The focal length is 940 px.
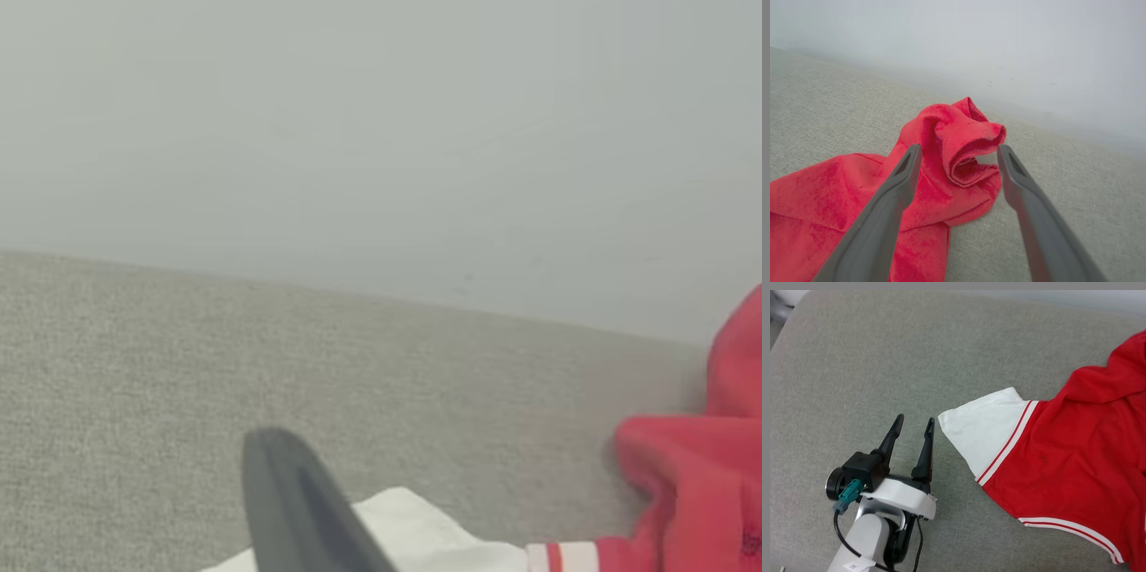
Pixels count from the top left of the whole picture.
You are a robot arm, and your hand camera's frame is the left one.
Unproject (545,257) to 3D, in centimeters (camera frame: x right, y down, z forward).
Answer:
(9.8, -1.6, 65.3)

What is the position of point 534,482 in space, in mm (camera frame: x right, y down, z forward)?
(48, 64, 324)

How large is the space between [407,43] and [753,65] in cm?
20.4

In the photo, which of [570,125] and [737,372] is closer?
[737,372]

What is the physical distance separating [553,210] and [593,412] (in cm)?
26.9

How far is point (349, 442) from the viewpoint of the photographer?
31.1 centimetres

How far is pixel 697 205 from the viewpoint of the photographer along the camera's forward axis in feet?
2.175

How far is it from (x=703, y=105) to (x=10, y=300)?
0.442m

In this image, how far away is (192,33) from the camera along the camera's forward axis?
0.523 metres

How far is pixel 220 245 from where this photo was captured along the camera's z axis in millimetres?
584

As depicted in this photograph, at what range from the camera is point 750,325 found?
0.402m

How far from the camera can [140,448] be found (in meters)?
0.274

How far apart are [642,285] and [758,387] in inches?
11.99

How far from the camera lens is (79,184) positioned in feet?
1.775

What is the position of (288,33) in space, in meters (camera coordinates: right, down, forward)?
(-0.053, -0.140, 0.539)

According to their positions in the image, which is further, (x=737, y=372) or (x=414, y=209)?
(x=414, y=209)

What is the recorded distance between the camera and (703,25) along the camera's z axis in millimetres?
606

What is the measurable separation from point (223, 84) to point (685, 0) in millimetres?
256

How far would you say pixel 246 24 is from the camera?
0.529 meters

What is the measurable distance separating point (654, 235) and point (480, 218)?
115 mm
